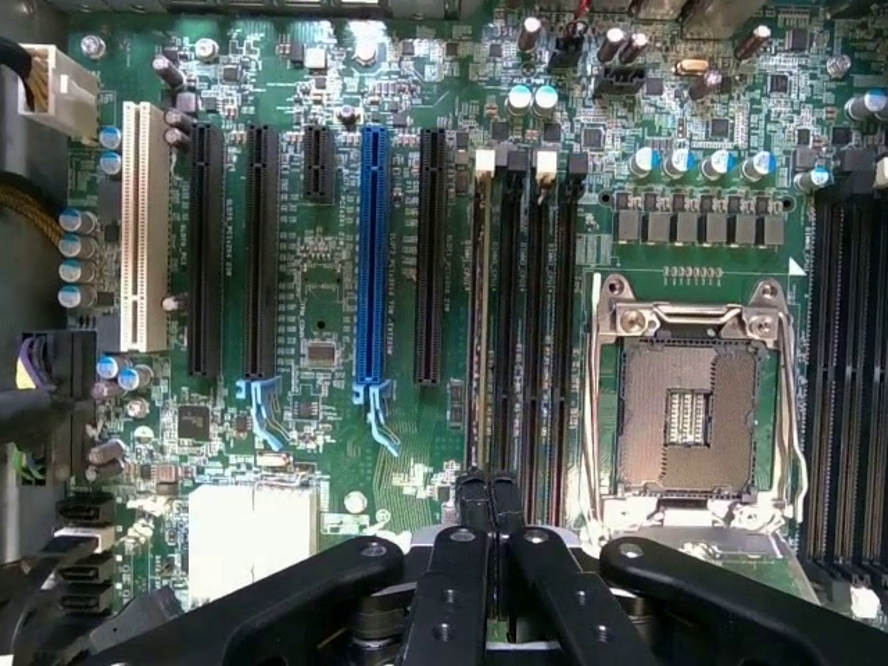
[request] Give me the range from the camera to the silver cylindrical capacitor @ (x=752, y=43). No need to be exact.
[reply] 186 mm
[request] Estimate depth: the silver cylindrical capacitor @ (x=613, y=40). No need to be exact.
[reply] 183 mm
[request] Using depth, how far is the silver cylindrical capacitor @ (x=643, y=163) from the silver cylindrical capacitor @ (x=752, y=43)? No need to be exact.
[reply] 55 mm
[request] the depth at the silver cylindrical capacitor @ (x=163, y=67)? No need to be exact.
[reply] 186 mm
